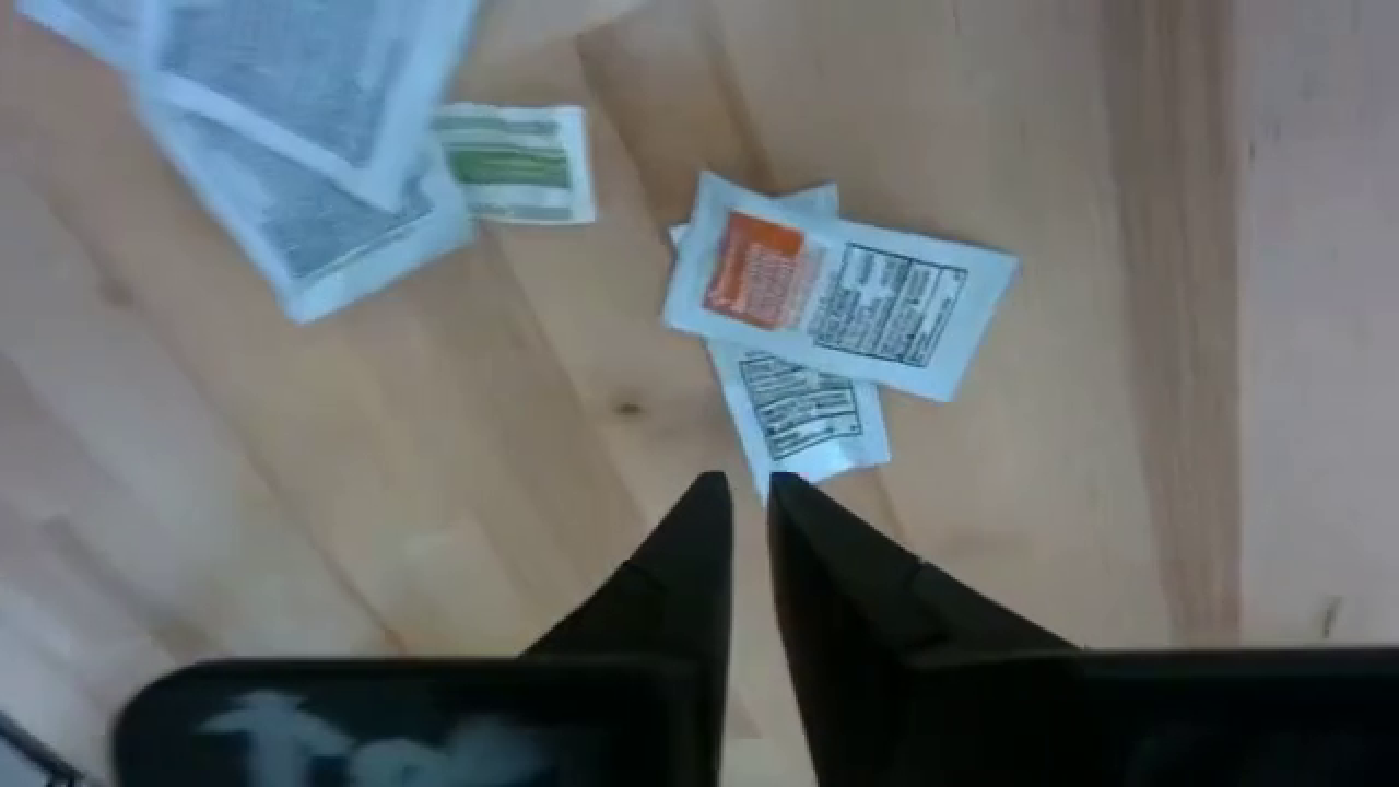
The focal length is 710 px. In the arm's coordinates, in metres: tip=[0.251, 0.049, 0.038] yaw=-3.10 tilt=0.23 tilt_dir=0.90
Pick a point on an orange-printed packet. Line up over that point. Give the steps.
Orange-printed packet: pixel (847, 296)
Spot straight below the gripper: (779, 371)
Gap right in the image: about 0.012 m
Gap up in the image: about 0.018 m
Image right, in the arm's axes = (cos(yaw), sin(yaw)) = (cos(-3.10), sin(-3.10)) = (-0.999, -0.042)
Image up, in the arm's axes = (-sin(yaw), cos(yaw)) = (0.042, -0.999)
Move = gap right * image right + gap up * image up = 0.012 * (-0.999, -0.042) + 0.018 * (0.042, -0.999) = (-0.011, -0.018) m
Target = tip + move = (0.251, 0.049) + (-0.011, -0.018) = (0.240, 0.031) m
Length of the move = sqrt((-0.011)^2 + (-0.018)^2) = 0.021 m
Already lined up (within 0.02 m)? 0.021 >= 0.02, so no
